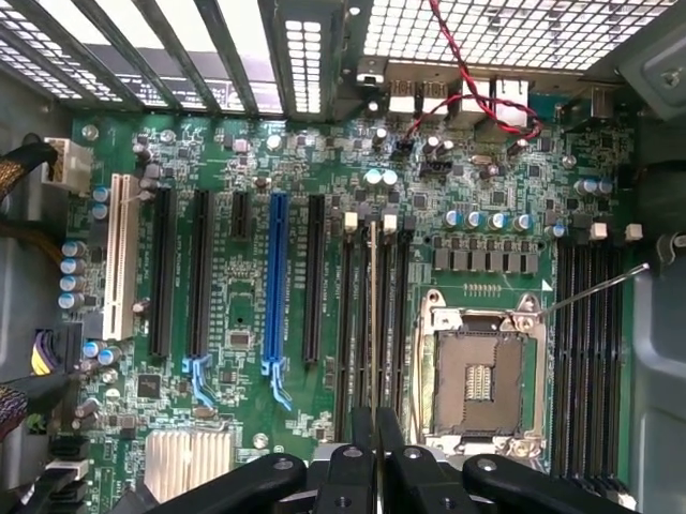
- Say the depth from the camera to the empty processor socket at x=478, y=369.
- 9.4 inches
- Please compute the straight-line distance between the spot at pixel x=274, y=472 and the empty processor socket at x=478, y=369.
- 7.0 inches
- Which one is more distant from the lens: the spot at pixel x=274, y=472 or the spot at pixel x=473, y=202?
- the spot at pixel x=473, y=202
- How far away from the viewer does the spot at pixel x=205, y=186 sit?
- 9.2 inches
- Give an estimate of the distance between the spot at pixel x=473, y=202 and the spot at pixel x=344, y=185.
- 2.9 inches
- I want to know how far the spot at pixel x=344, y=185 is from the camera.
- 9.4 inches
